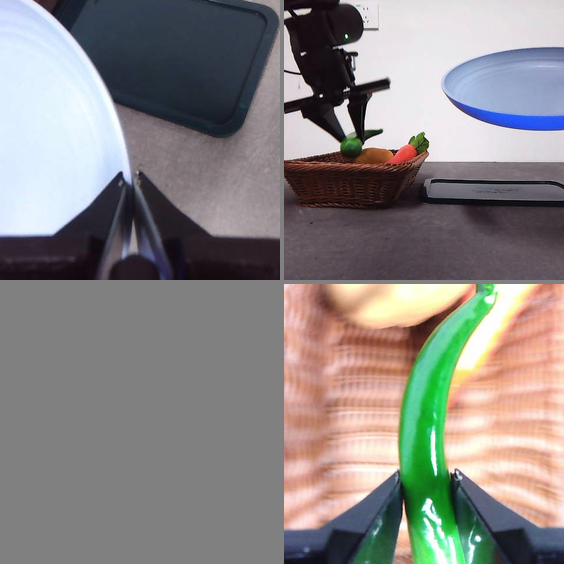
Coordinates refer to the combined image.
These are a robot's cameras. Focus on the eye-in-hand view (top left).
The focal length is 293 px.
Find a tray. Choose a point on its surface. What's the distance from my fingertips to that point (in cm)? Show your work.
Where the fingertips would meet: at (132, 193), depth ≈ 12.3 cm
Tray: at (170, 49), depth ≈ 34.6 cm
Forward = object depth - fingertip depth = 34.6 - 12.3 = 22.3 cm
Right of the fingertips ≈ 4.7 cm
Down from the fingertips ≈ -11.7 cm
Total distance = √(forward² + right² + down²) = √(22.3² + 4.7² + (-11.7)²) = 25.6 cm
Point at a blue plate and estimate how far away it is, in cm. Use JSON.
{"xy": [1, 123], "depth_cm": 17.1}
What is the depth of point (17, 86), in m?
0.16
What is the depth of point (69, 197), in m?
0.16
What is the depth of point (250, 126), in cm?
30.8
